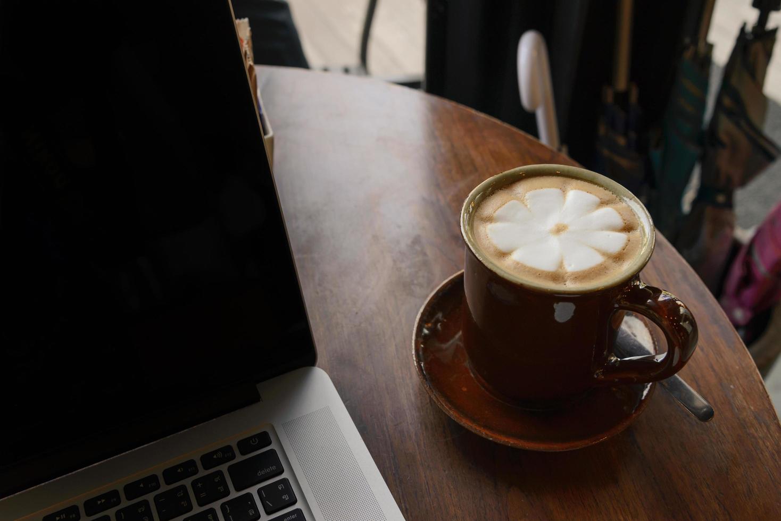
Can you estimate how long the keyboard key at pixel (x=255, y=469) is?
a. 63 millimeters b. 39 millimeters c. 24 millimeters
c.
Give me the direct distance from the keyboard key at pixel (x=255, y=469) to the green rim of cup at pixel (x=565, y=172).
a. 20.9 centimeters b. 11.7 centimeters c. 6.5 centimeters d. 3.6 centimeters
a.
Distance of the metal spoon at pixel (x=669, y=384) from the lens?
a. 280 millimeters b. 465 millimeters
b.
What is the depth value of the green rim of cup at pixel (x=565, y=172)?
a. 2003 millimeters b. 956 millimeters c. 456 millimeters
c.
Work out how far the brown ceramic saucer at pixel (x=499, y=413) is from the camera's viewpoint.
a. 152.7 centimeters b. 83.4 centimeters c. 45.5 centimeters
c.
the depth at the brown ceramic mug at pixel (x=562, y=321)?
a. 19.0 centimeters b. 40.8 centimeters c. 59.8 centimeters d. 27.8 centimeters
b.
